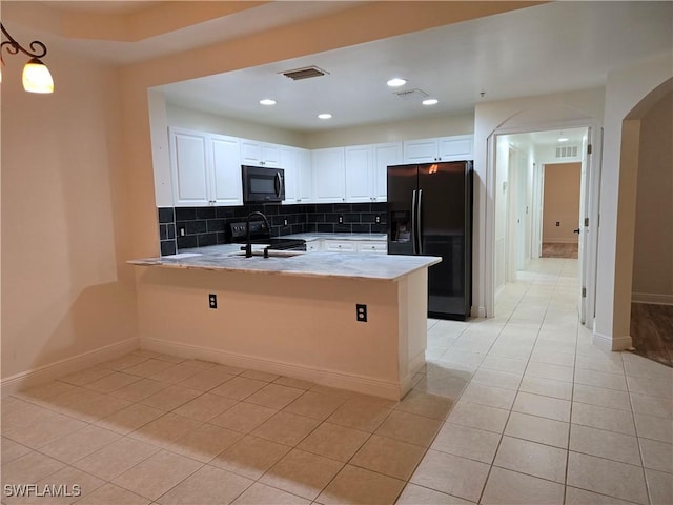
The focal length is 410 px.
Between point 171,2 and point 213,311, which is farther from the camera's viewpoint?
point 213,311

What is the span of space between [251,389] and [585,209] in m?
3.79

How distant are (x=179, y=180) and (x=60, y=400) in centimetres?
217

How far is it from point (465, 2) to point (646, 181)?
424cm

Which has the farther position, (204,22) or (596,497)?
(204,22)

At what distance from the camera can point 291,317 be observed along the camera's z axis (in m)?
3.16

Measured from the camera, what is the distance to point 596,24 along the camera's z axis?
2.55 meters

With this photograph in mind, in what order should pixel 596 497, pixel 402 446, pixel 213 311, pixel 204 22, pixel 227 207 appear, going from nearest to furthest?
pixel 596 497, pixel 402 446, pixel 204 22, pixel 213 311, pixel 227 207

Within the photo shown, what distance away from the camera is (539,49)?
9.59ft

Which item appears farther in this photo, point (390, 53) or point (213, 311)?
point (213, 311)

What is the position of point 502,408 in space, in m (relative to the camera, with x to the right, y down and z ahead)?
(1.08, 1.02, 2.67)

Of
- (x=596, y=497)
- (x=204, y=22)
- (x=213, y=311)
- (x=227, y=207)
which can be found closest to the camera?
(x=596, y=497)

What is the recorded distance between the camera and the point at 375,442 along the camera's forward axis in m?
2.31

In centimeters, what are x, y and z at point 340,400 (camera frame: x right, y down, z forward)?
(3, 102, 283)

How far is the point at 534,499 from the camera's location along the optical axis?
1852mm

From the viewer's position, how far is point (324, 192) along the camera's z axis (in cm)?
613

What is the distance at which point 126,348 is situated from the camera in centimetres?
387

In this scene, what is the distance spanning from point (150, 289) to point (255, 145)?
7.22ft

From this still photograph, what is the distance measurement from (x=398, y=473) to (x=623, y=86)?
3440 millimetres

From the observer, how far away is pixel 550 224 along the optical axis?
1199 cm

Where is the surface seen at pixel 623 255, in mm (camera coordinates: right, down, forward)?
(2486, 23, 3553)

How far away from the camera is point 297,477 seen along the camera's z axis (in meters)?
2.04

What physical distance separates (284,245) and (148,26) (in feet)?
8.31
